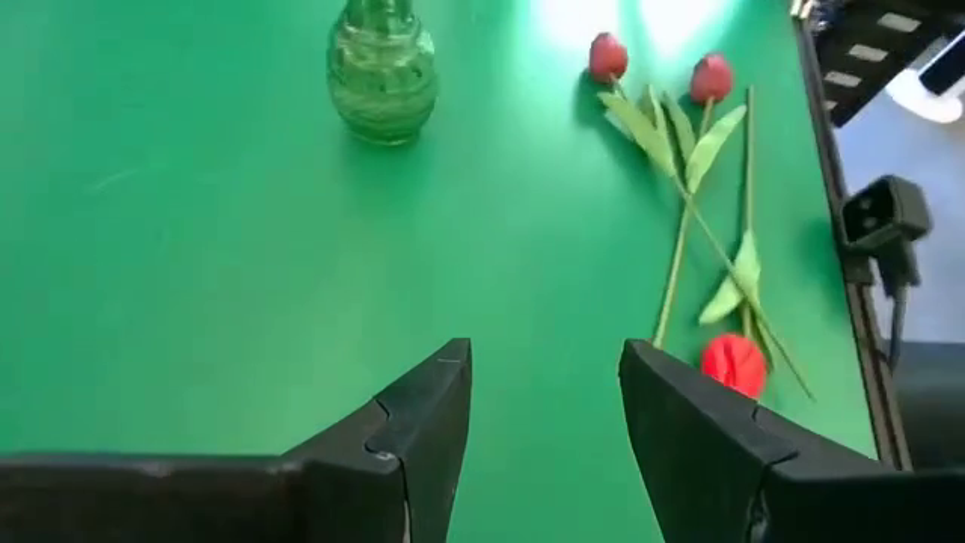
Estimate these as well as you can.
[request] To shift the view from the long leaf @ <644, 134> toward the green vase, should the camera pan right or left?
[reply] Left
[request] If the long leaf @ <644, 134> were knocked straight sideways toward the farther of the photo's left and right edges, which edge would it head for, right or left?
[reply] Left
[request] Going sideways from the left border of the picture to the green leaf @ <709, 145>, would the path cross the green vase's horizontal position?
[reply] Yes
